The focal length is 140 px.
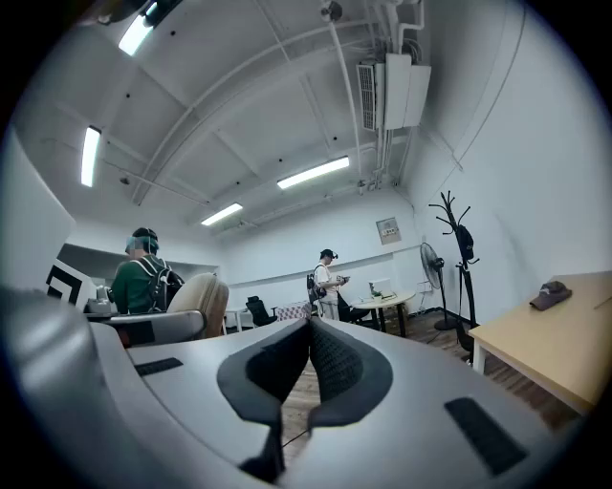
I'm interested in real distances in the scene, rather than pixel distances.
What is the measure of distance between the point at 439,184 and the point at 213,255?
6.38 meters

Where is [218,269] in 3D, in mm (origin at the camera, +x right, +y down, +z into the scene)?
(-3208, 825, 4757)

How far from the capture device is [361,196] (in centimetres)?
373.7

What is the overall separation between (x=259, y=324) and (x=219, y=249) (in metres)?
3.06

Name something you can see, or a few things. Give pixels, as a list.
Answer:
- table (563, 343)

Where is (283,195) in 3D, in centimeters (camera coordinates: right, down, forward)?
(-66.8, -141.3, 385.3)

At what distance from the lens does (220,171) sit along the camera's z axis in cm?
275.2

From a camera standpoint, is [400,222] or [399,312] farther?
[400,222]

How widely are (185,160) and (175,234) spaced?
2436 millimetres

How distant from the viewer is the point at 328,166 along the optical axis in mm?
2338

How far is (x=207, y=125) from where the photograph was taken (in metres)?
1.67

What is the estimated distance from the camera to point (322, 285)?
85.90 inches

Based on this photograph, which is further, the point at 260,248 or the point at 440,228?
the point at 260,248

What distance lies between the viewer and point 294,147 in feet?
8.43

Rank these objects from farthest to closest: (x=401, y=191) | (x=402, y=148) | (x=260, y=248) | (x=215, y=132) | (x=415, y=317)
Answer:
1. (x=260, y=248)
2. (x=401, y=191)
3. (x=415, y=317)
4. (x=402, y=148)
5. (x=215, y=132)

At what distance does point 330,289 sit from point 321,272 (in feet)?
1.00

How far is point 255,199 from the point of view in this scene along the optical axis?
12.418 feet

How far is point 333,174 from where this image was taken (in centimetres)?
334.1
